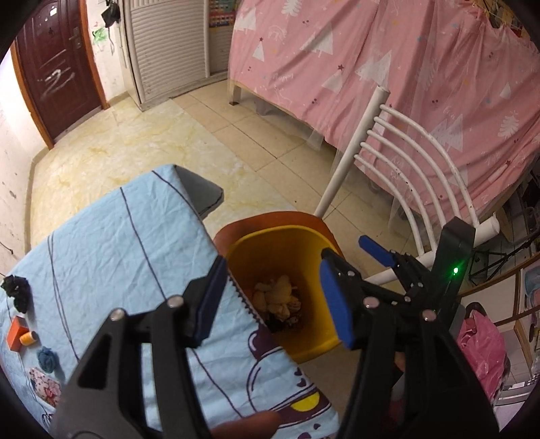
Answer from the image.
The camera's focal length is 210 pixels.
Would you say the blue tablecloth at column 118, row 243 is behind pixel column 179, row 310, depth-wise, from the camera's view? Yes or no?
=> yes
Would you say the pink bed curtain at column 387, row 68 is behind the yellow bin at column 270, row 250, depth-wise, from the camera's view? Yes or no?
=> yes
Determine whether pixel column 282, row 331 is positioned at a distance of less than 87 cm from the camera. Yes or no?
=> yes
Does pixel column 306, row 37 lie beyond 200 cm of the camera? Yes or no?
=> no
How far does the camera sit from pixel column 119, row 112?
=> 151.1 cm
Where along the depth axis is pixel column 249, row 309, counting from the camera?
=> 19.5 cm
